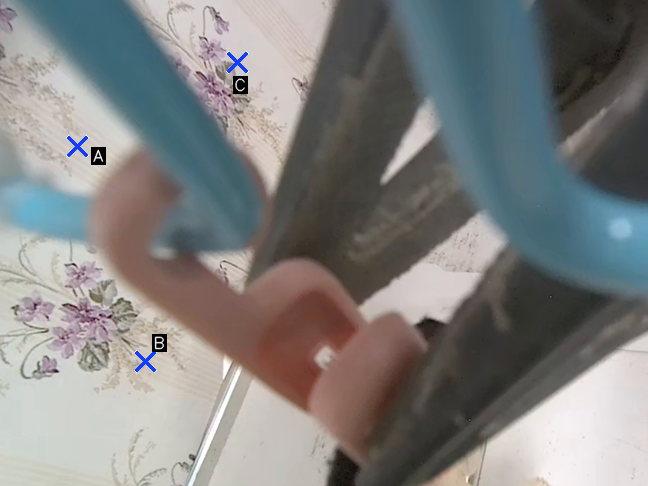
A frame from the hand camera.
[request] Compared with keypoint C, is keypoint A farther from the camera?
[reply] no
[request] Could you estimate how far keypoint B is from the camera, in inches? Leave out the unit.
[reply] 19.2
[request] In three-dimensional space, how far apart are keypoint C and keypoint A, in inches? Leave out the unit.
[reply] 6.5
